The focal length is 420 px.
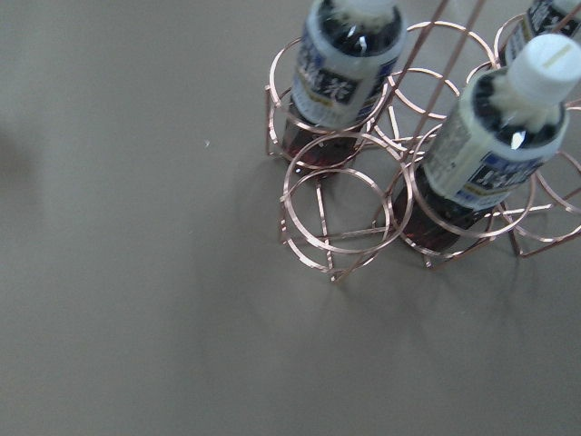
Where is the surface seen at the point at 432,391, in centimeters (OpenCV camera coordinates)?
(11.8, 14.2, 35.1)

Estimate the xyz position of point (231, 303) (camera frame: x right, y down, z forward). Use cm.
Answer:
(-5.1, 7.3, 36.8)

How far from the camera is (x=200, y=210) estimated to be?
1.293ft

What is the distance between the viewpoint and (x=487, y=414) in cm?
34.7

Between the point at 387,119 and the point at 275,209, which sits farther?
the point at 387,119

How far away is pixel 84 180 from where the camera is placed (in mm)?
399

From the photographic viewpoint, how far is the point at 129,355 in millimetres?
351

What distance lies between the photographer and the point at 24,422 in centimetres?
33.2

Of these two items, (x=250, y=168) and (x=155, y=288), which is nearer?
(x=155, y=288)

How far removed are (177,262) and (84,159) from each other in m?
0.14

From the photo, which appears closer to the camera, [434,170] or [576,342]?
[434,170]

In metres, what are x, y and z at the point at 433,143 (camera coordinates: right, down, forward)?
(0.104, -0.056, 0.308)

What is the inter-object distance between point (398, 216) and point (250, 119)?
177mm

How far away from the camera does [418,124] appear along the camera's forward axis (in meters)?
0.43

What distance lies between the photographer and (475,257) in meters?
0.39

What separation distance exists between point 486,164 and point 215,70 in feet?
0.97

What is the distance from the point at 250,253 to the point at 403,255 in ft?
0.46

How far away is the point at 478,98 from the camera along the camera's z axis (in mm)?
254

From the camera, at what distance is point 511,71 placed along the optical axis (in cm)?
23.7

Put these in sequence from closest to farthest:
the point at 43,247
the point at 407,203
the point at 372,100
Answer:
the point at 372,100 → the point at 407,203 → the point at 43,247

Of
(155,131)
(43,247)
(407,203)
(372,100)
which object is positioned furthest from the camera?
(155,131)

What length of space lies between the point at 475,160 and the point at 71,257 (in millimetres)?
337
